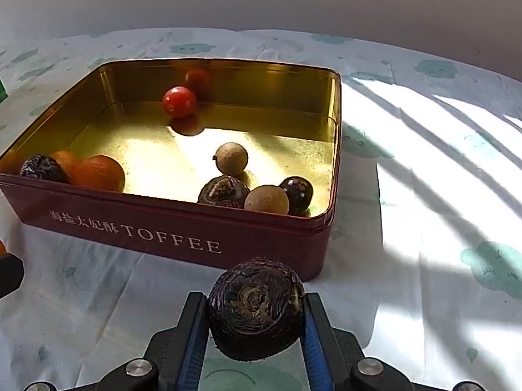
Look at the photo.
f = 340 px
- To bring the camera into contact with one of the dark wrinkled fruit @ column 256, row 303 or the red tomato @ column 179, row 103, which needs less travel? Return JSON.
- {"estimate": "the dark wrinkled fruit"}
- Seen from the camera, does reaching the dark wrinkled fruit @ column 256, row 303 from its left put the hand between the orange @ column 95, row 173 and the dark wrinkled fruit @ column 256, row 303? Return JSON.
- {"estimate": "yes"}
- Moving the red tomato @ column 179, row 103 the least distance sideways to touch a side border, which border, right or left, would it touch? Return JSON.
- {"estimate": "left"}
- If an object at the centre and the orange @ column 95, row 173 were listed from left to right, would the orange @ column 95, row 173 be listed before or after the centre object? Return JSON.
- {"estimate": "before"}
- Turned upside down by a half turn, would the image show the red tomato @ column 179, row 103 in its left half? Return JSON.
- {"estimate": "no"}
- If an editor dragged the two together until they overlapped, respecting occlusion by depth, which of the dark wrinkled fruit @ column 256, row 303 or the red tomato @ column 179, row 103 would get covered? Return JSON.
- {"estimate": "the red tomato"}
